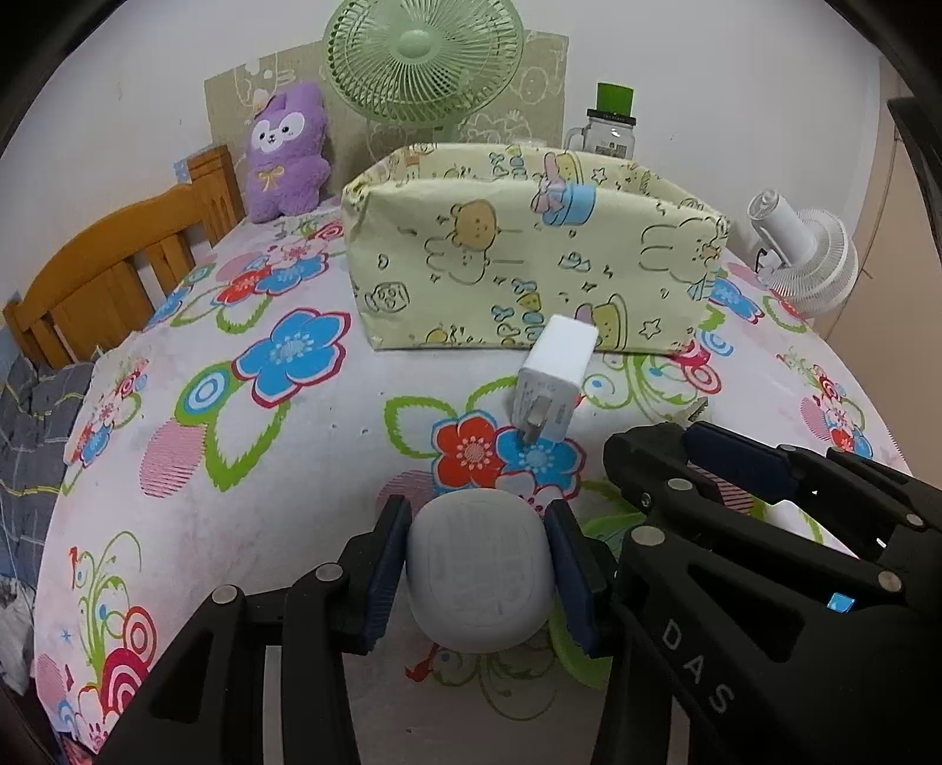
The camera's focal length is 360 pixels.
Operator: In camera depth, does carrying the purple plush to the white charger plug take it farther from the lens or closer to the lens?
A. closer
B. farther
Robot: A. closer
Operator: In this wrist photo, which way must the purple plush be shifted sideways to sit at the horizontal centre?
A. left
B. right
Robot: B. right
Operator: The gripper's maximum opening is 2 inches. Is the white charger plug too wide to go between the fingers?
A. Yes
B. No
Robot: B. No
Operator: is the purple plush down or up from the white charger plug in the photo? pick one
A. down
B. up
Robot: B. up
Operator: The yellow cartoon fabric box near (469, 243) is the target. Which way does the purple plush have to move in the image to reach it, right or left?
A. right
B. left
Robot: A. right
Operator: i need to know: does the purple plush go farther from the camera or closer to the camera when it's moved to the yellow cartoon fabric box near (469, 243)?
A. closer
B. farther
Robot: A. closer
